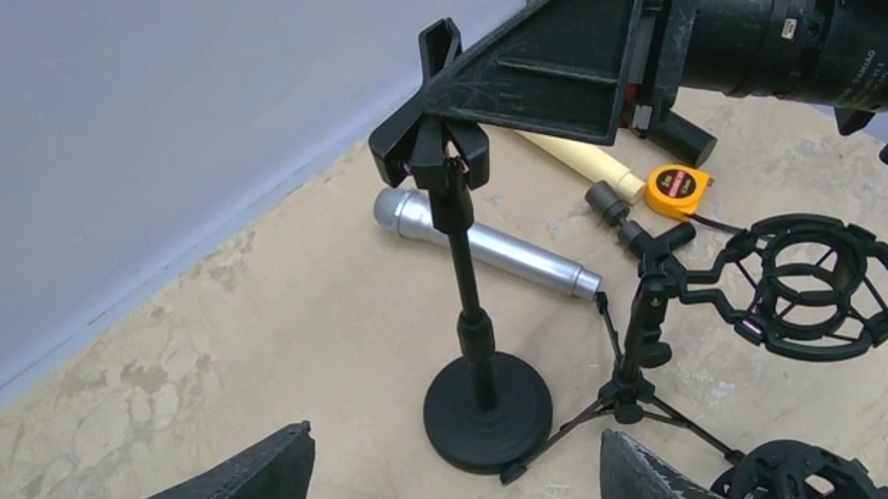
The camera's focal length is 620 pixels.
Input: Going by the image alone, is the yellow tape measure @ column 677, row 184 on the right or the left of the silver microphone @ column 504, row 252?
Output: Right
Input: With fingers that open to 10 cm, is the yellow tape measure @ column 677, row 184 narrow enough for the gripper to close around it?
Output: Yes
